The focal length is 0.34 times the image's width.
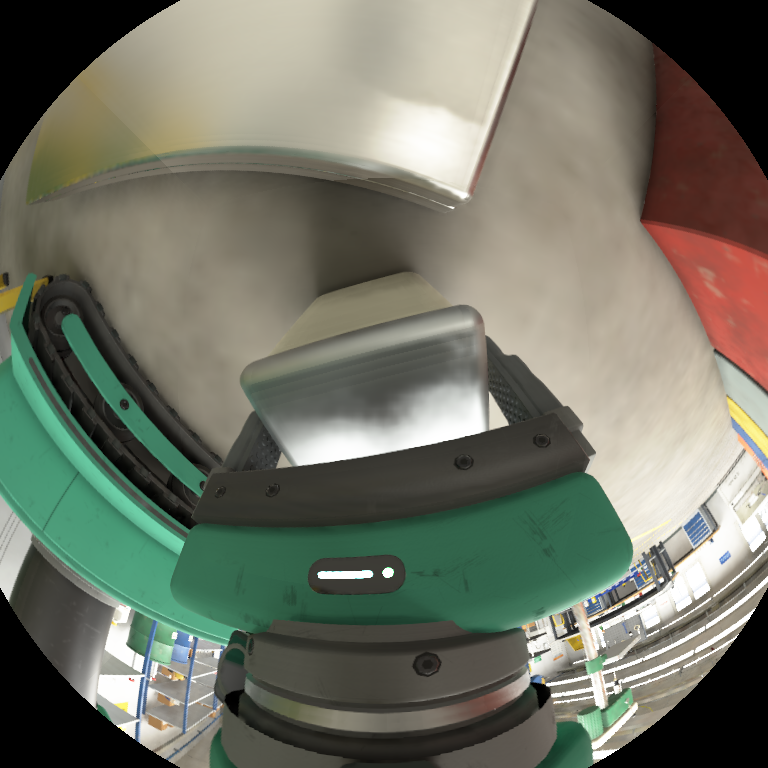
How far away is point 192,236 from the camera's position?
6.21 inches

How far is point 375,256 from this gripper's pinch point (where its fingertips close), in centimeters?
9.4

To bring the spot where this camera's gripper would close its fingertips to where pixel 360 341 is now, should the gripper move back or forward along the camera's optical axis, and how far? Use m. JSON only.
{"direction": "back", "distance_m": 0.071}

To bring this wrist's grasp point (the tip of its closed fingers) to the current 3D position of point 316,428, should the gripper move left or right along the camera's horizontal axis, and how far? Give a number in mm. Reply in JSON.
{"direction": "left", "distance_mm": 23}

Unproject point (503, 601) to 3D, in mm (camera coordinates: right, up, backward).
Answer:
(19, -35, -29)

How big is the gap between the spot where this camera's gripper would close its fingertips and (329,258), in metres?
0.101

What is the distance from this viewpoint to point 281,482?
65 millimetres

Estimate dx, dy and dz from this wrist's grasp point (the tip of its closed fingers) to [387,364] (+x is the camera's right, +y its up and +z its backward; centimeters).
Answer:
(0.4, -0.1, 6.9)

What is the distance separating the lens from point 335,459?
4.20 inches

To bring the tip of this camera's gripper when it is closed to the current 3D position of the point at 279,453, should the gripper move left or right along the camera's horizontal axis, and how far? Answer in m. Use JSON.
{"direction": "left", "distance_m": 0.051}

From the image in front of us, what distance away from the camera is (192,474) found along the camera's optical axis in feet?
0.813

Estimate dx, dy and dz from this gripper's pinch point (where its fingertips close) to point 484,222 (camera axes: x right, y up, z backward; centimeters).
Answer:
(8.1, 11.9, -1.4)

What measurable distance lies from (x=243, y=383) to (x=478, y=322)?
8.4 centimetres

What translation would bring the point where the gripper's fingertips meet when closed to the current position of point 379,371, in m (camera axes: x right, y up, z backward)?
(0.001, -0.003, 0.067)

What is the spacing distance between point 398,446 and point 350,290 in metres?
0.110

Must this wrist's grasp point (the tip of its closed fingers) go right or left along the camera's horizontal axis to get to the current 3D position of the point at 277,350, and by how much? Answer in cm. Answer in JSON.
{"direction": "left", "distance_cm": 4.0}

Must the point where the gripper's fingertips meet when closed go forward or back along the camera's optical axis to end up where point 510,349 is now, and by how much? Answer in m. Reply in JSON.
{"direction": "forward", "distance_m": 0.073}

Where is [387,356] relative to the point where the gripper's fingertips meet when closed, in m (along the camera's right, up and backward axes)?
(0.004, 0.002, 0.070)

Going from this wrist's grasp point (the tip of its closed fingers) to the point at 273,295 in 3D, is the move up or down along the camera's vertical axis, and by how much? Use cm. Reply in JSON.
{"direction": "up", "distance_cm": 6.6}

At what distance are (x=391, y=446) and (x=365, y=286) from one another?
0.108m
